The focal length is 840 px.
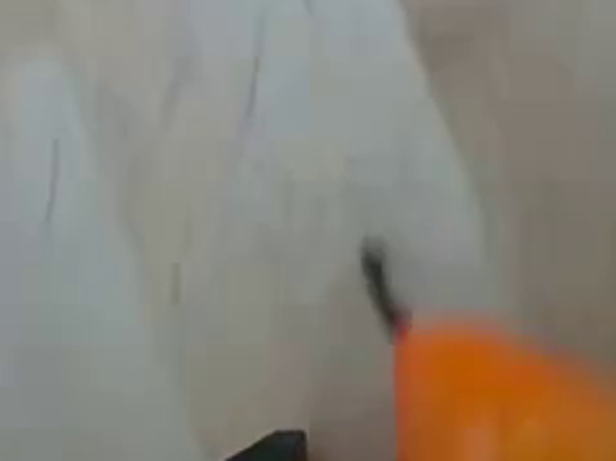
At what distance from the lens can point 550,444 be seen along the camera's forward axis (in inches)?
3.29

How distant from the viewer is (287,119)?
0.118 meters

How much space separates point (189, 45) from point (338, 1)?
21mm

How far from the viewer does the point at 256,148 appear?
117 millimetres

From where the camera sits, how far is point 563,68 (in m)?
0.116

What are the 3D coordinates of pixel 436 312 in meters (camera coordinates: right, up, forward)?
(0.017, -0.011, 0.111)

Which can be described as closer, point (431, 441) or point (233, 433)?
point (431, 441)

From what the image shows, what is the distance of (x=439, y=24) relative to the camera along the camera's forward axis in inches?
4.67

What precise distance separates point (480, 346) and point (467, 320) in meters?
0.016

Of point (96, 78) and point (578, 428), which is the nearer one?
point (578, 428)

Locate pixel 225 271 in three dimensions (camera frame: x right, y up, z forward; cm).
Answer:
(-1.0, -0.6, 11.4)

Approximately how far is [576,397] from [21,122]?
0.081 metres

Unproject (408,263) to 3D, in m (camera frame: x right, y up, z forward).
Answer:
(0.014, -0.005, 0.112)

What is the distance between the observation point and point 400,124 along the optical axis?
11.6cm

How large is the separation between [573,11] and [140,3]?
60mm

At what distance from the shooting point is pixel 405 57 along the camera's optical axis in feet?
0.387

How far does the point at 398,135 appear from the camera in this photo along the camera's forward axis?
0.381 feet

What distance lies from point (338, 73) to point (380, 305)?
33mm

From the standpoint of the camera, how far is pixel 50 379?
11.4cm

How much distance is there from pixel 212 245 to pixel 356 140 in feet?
0.079

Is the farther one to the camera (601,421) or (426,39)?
(426,39)
